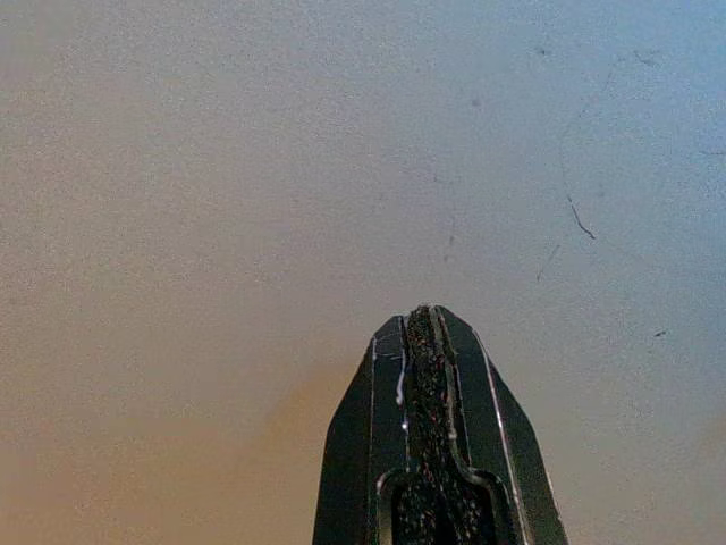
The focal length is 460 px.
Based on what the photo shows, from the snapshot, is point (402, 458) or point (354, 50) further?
point (354, 50)

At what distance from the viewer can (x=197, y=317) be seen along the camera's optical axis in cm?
12.8

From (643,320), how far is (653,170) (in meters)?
0.042

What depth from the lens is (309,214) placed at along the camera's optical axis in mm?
124

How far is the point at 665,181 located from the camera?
0.423 feet

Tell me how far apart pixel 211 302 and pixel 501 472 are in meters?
0.090

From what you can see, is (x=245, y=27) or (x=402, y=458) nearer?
(x=402, y=458)

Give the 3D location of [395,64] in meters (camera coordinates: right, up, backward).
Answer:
(0.008, 0.055, -0.120)

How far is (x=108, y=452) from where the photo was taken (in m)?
0.143

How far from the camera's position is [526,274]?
0.130 m

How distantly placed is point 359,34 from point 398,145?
0.098ft

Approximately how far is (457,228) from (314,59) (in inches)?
2.29

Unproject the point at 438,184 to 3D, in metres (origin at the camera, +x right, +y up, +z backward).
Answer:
(0.020, 0.025, -0.125)

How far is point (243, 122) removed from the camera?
0.121 m

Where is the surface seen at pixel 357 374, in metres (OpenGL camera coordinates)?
(-0.001, -0.019, -0.090)

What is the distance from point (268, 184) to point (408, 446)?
0.080 meters

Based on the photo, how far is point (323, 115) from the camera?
0.122 m

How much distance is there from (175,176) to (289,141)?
0.031 meters

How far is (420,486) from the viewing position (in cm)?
6.4

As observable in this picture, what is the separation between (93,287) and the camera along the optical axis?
127mm
